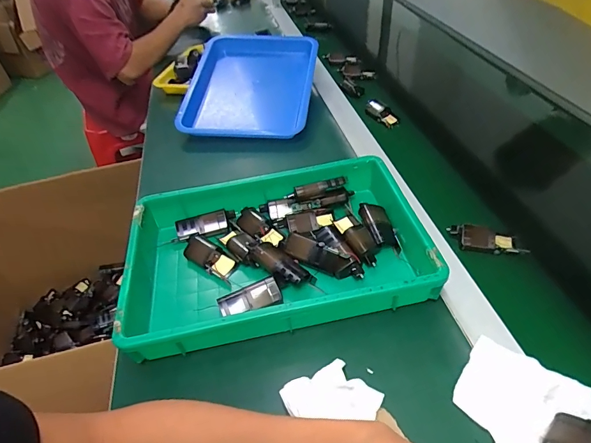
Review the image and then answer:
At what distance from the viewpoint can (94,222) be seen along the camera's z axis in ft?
3.476

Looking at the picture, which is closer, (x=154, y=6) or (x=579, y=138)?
(x=579, y=138)

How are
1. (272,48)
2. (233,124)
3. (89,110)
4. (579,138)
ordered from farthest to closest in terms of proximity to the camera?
(89,110), (579,138), (272,48), (233,124)

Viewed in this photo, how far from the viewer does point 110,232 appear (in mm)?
1084

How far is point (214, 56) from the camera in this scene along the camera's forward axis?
2.953 feet

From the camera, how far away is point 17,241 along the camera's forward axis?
39.66 inches

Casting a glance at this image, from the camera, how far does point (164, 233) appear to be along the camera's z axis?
0.609m

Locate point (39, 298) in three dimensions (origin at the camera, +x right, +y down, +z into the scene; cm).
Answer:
(-75.4, 22.7, 113.0)

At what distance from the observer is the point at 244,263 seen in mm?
527

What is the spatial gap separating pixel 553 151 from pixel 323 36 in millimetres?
856

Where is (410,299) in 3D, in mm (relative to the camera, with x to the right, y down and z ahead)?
(136, 92, 456)

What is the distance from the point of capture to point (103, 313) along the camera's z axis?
3.152 ft

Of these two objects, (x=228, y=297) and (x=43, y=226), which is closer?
(x=228, y=297)

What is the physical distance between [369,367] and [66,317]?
932 millimetres

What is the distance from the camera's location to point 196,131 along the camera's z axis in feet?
2.575

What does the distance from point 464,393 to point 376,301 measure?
12.3cm

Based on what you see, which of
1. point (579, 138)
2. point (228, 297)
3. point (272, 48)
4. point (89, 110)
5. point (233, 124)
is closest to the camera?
point (228, 297)

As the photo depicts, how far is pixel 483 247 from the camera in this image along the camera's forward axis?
0.521 meters

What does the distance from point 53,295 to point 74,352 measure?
682 mm

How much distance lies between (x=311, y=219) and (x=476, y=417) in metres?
0.310

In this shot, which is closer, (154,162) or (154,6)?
(154,162)

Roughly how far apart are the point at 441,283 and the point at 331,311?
127mm

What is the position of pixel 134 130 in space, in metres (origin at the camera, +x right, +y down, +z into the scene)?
(-0.585, -0.331, 1.396)
